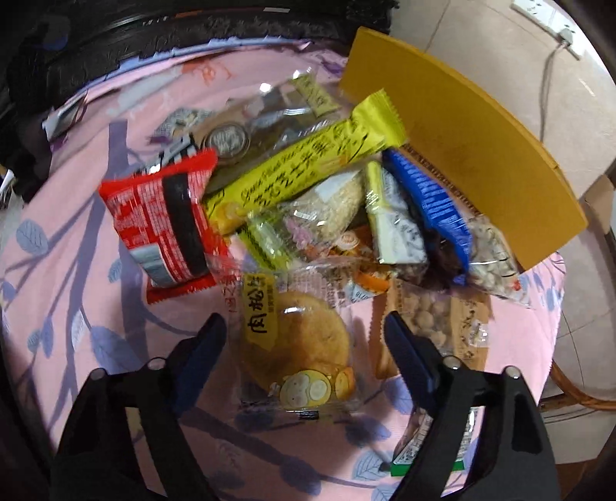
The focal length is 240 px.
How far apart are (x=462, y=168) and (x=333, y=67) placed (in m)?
0.37

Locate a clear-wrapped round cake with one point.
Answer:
(300,347)

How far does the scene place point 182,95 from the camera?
227 millimetres

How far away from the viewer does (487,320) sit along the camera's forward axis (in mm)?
135

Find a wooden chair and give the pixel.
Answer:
[578,397]

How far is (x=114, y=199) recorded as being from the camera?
8.2cm

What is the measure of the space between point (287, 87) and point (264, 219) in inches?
3.36

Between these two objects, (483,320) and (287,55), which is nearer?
(483,320)

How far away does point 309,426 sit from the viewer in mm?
105

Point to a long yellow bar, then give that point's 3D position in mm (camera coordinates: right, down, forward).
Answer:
(300, 170), at (-3, -43, 120)

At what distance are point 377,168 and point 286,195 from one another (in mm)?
60

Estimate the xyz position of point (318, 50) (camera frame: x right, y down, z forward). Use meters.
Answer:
(0.032, -0.498, 0.426)

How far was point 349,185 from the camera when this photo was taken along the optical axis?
0.436ft

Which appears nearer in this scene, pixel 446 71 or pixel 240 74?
pixel 446 71

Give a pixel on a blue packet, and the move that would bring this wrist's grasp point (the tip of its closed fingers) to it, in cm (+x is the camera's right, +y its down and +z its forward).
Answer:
[431,200], offset (7.8, -6.9, 0.2)

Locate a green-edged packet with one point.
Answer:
(412,454)

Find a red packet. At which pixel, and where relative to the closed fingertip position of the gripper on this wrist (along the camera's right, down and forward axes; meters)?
[166,220], offset (-0.065, -0.051, -0.035)

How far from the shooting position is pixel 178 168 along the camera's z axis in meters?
0.10

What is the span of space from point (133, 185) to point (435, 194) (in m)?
0.17

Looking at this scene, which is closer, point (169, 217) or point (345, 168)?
point (169, 217)

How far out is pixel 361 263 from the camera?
13.4 centimetres

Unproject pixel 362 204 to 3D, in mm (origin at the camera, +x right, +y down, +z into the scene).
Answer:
(34, -29, 137)

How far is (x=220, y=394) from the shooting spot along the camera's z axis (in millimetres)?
105
